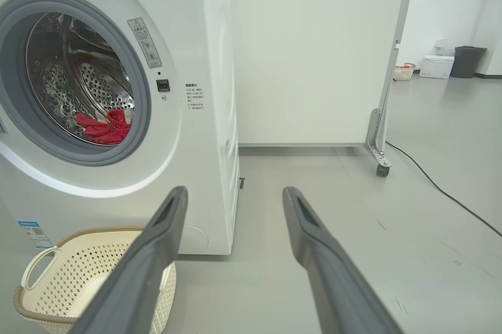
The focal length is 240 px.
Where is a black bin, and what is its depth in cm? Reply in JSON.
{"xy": [469, 60], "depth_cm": 216.4}
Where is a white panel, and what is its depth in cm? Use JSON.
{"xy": [305, 68], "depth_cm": 92.3}
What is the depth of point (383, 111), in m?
0.982
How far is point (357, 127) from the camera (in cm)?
103.3
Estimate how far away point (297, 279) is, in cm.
61.2
